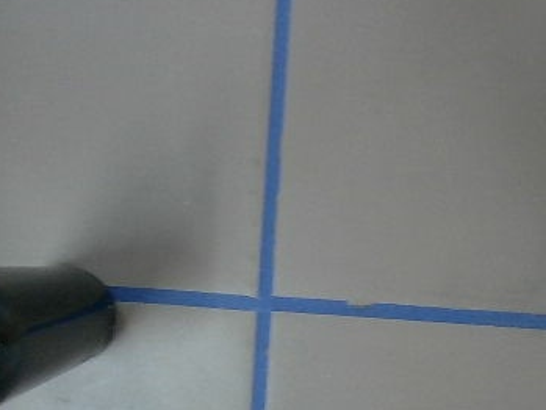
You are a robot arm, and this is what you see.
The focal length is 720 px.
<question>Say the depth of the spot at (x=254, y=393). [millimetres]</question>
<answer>472 millimetres</answer>
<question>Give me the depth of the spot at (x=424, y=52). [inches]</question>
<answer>18.5 inches</answer>
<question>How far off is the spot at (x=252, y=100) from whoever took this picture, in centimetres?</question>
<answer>48.1 centimetres</answer>
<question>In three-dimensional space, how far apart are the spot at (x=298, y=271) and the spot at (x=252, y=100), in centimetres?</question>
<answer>11.5 centimetres</answer>
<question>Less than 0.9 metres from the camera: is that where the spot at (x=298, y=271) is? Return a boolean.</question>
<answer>true</answer>
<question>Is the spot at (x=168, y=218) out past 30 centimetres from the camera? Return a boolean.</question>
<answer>true</answer>
